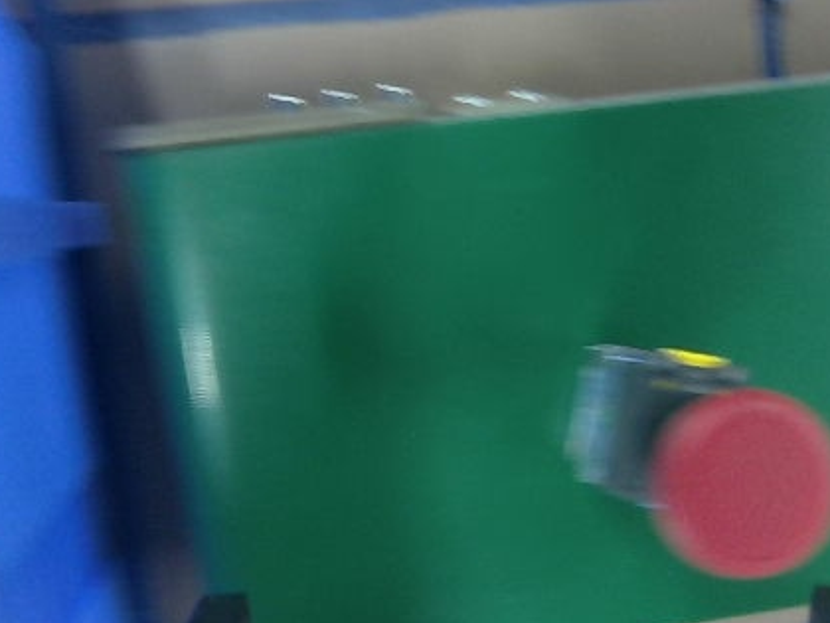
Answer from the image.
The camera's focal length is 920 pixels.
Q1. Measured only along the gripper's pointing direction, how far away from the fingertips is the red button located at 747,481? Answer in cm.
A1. 5.4 cm along the approach axis.

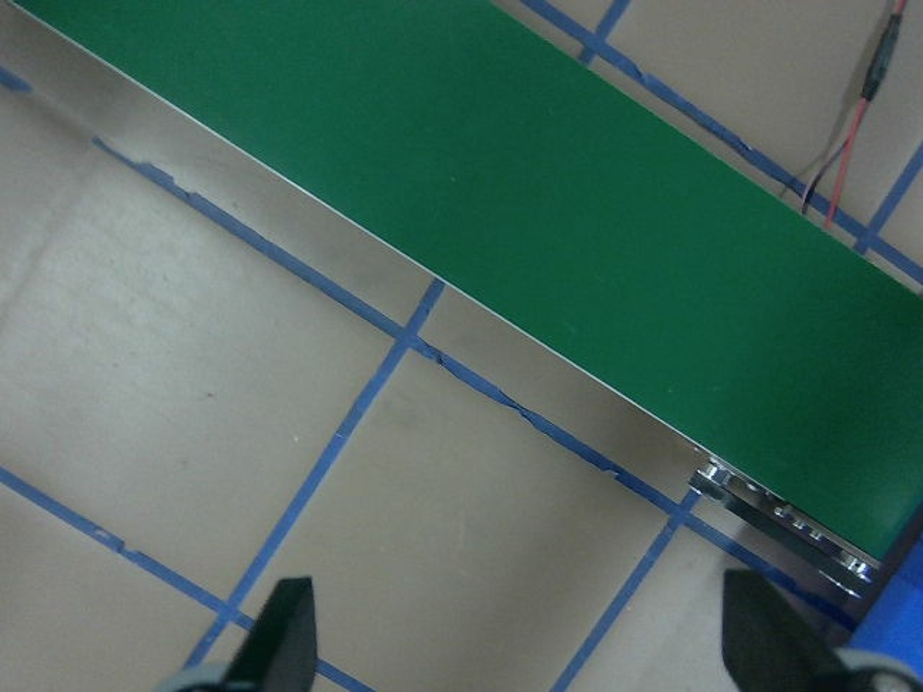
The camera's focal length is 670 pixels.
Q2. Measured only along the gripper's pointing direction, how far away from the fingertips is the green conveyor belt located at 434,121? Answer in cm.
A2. 25.3 cm along the approach axis.

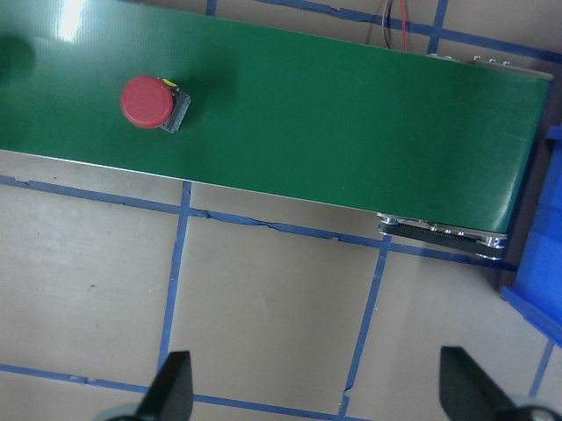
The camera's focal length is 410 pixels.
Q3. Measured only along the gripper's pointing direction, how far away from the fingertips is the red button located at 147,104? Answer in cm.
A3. 18.2 cm along the approach axis.

